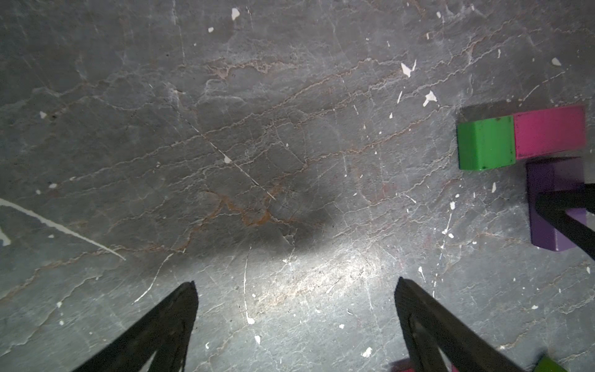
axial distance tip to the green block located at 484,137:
6.7 centimetres.
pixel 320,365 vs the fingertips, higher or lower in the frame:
Lower.
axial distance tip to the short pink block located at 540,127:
7.6 centimetres.
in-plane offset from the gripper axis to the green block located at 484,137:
12.0 centimetres right, 5.0 centimetres up.
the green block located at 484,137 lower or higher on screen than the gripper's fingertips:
Higher.
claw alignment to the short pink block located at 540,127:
16.4 centimetres right, 5.3 centimetres up.
